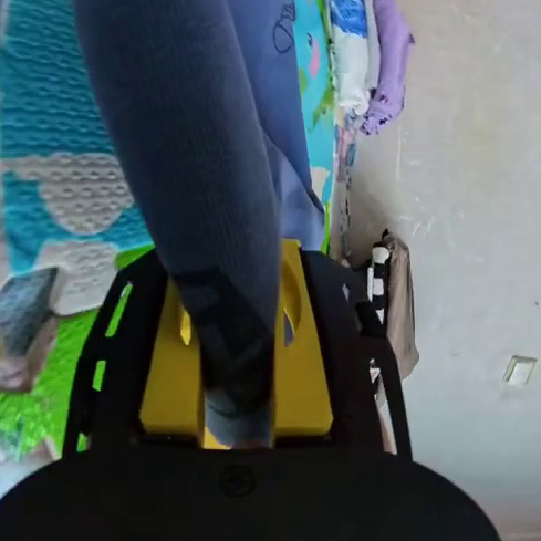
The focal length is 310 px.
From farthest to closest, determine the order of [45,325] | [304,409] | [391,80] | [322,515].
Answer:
[391,80] > [45,325] > [304,409] > [322,515]

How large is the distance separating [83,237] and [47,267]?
25mm

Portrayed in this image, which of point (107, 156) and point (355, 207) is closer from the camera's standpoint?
point (107, 156)

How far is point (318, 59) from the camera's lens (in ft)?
1.633

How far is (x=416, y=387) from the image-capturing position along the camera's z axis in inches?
42.85

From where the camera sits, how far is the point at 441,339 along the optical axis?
1002 millimetres

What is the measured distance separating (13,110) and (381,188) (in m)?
0.999

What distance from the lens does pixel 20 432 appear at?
0.118 meters

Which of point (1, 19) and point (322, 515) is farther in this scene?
point (1, 19)

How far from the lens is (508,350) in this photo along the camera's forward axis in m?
0.909

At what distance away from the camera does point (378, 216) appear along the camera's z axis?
0.983 metres

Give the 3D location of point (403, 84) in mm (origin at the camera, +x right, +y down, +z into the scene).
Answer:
(369, -484, 704)

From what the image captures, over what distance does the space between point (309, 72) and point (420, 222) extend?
658 mm

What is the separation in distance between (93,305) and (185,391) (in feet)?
0.394

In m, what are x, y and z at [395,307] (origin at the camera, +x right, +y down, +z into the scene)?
(0.300, 0.090, 0.719)

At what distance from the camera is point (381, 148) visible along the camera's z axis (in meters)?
0.912

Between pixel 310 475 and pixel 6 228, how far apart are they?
145 mm

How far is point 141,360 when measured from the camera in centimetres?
7.1

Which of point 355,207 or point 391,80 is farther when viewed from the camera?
point 355,207

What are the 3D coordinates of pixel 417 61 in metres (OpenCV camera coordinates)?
(0.475, -0.627, 0.773)

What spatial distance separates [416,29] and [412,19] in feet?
0.122

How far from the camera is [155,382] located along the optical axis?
67 mm

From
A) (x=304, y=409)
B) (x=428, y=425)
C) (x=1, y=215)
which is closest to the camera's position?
(x=304, y=409)
